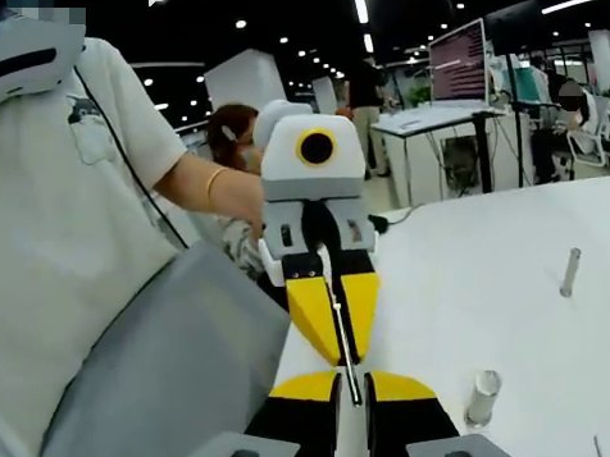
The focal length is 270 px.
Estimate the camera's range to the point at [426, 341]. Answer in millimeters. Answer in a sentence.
The camera sees the point at [426, 341] at a depth of 246 millimeters.
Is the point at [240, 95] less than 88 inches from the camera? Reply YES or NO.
NO
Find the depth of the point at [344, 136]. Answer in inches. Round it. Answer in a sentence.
The point at [344, 136] lies at roughly 7 inches from the camera.
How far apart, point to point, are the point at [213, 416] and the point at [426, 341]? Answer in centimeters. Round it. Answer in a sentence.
In the real scene, the point at [213, 416] and the point at [426, 341] are separated by 24 centimeters, point to point.
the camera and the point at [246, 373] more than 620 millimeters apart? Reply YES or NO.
NO
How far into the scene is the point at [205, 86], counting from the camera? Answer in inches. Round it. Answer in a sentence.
The point at [205, 86] appears at a camera distance of 163 inches.
